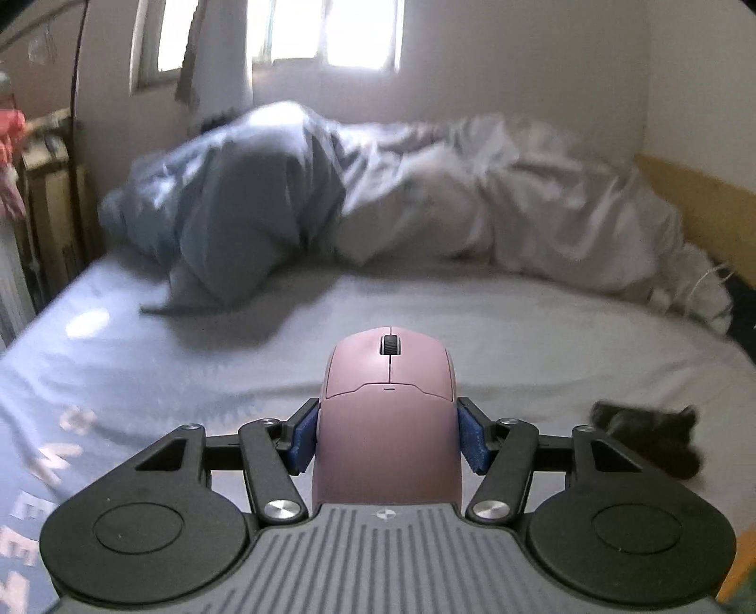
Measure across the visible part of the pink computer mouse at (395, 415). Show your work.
Actual size ≈ 4.9 cm
Opposite edges: (318, 417), (457, 415)
Size in pixels = sqrt((457 - 318)^2 + (417 - 415)^2) = 139 px
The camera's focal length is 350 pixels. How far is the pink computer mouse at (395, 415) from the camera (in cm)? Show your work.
Distance = focal length * actual size / size in pixels = 350 * 4.9 / 139 = 12.3 cm
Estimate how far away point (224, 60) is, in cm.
69.7
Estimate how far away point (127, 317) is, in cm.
45.3
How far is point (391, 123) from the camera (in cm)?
96.9
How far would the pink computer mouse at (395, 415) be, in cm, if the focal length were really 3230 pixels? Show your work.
Distance = focal length * actual size / size in pixels = 3230 * 4.9 / 139 = 113.9 cm
